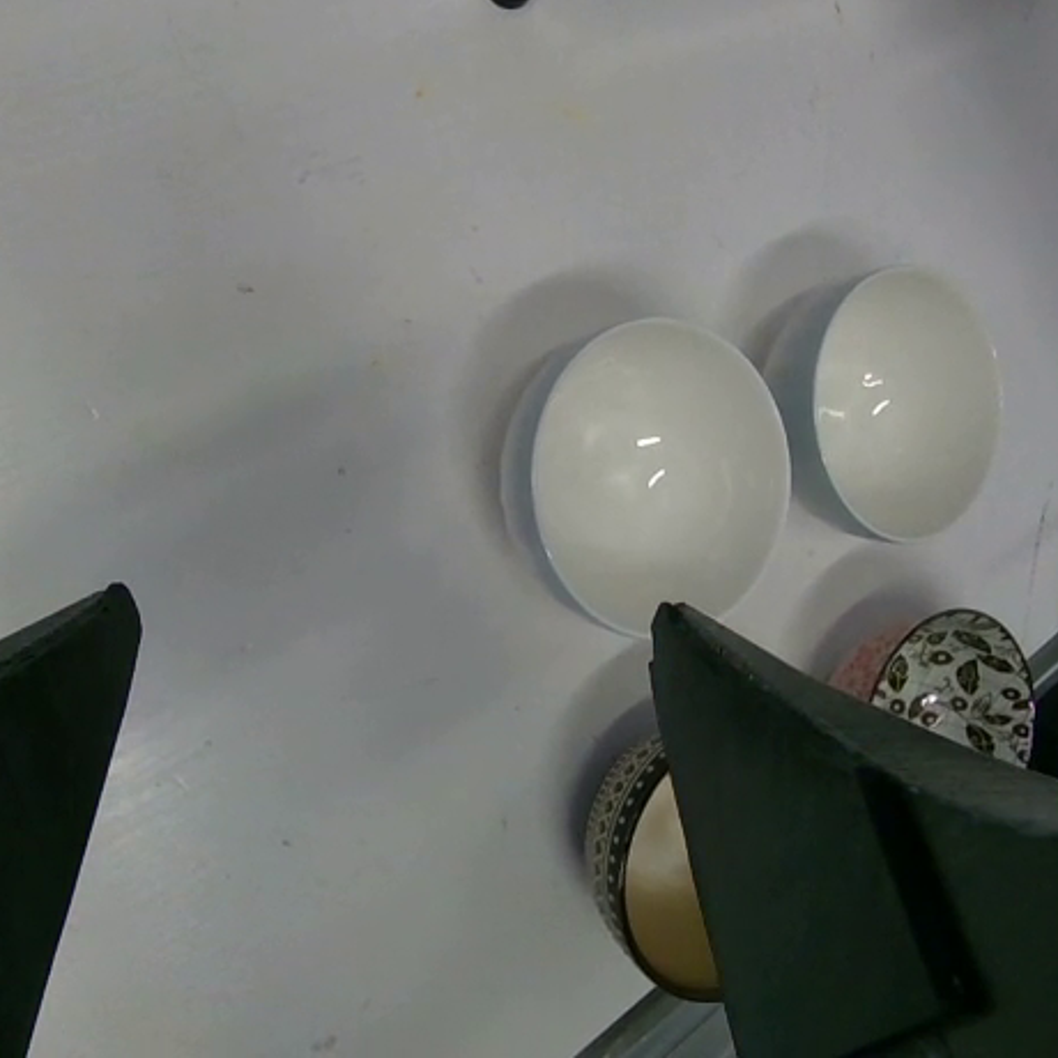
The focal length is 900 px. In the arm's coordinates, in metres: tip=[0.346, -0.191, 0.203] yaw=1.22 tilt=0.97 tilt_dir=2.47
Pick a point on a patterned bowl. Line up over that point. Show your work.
Patterned bowl: pixel (960, 679)
Going straight down, the gripper lands at: (196, 569)
Gap right in the image ≈ 0.375 m
Gap up in the image ≈ -0.059 m
Image right, in the arm's axes = (cos(yaw), sin(yaw)) = (cos(1.22), sin(1.22)) = (0.344, 0.939)
Image up, in the arm's axes = (-sin(yaw), cos(yaw)) = (-0.939, 0.344)
Move = gap right × image right + gap up × image up = 0.375 × (0.344, 0.939) + (-0.059) × (-0.939, 0.344) = (0.184, 0.332) m
Goal = tip + move = (0.346, -0.191) + (0.184, 0.332) = (0.530, 0.141) m
Distance to move = √(0.184² + 0.332²) = 0.380 m
Lined up already (within 0.02 m)? 0.380 ≥ 0.02, so no
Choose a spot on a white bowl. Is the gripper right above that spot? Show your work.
White bowl: pixel (656, 442)
Going straight down, the gripper lands at: (196, 569)
Gap right in the image ≈ 0.186 m
Gap up in the image ≈ 0.052 m
Image right, in the arm's axes = (cos(yaw), sin(yaw)) = (cos(1.22), sin(1.22)) = (0.344, 0.939)
Image up, in the arm's axes = (-sin(yaw), cos(yaw)) = (-0.939, 0.344)
Move = gap right × image right + gap up × image up = 0.186 × (0.344, 0.939) + 0.052 × (-0.939, 0.344) = (0.015, 0.193) m
Goal = tip + move = (0.346, -0.191) + (0.015, 0.193) = (0.361, 0.002) m
Distance to move = √(0.015² + 0.193²) = 0.194 m
Lined up (within 0.02 m)? 0.194 ≥ 0.02, so no
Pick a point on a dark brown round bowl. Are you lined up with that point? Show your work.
Dark brown round bowl: pixel (647, 902)
Going straight down, the gripper lands at: (196, 569)
Gap right in the image ≈ 0.191 m
Gap up in the image ≈ -0.145 m
Image right, in the arm's axes = (cos(yaw), sin(yaw)) = (cos(1.22), sin(1.22)) = (0.344, 0.939)
Image up, in the arm's axes = (-sin(yaw), cos(yaw)) = (-0.939, 0.344)
Move = gap right × image right + gap up × image up = 0.191 × (0.344, 0.939) + (-0.145) × (-0.939, 0.344) = (0.202, 0.129) m
Goal = tip + move = (0.346, -0.191) + (0.202, 0.129) = (0.548, -0.062) m
Distance to move = √(0.202² + 0.129²) = 0.240 m
Lined up (within 0.02 m)? 0.240 ≥ 0.02, so no
